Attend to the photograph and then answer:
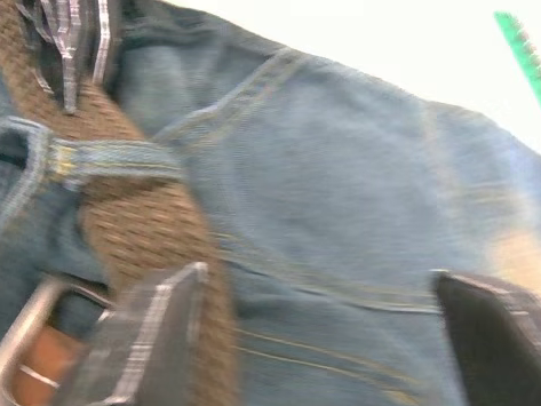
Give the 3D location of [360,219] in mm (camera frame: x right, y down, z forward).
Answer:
(45, 8, 223)

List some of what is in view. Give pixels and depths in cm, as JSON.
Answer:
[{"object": "buckle", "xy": [22, 344], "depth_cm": 11.7}]

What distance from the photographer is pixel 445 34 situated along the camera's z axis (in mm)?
397

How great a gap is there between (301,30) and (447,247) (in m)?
0.160

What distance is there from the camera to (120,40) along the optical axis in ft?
0.641

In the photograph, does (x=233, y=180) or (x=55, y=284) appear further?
(x=233, y=180)

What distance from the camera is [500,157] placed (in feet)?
1.054

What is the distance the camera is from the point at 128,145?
0.490ft

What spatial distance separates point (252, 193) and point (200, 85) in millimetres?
57

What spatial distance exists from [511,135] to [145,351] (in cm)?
37.3

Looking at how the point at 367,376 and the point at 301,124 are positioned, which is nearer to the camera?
the point at 367,376

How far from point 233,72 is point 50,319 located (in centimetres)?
14.3

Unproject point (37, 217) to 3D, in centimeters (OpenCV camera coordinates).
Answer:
(-6.9, 0.5, 13.6)

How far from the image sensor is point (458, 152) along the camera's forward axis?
0.297 meters

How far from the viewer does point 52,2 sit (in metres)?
0.162

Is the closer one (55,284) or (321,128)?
(55,284)

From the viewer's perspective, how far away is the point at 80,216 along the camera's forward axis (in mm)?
139

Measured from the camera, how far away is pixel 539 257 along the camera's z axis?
28.9 centimetres
